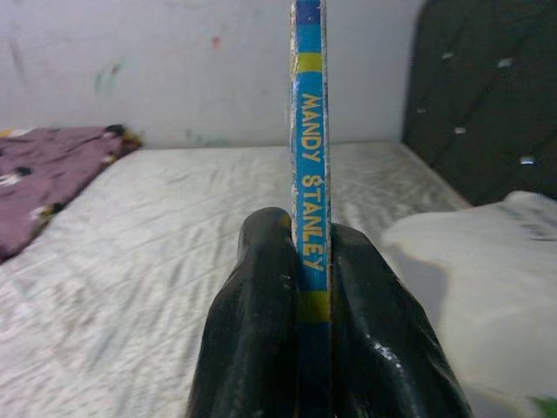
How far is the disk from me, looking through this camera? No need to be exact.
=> Not in frame.
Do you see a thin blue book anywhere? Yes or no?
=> Yes.
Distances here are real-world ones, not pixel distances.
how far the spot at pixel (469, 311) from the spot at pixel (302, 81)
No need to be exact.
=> 45 centimeters.
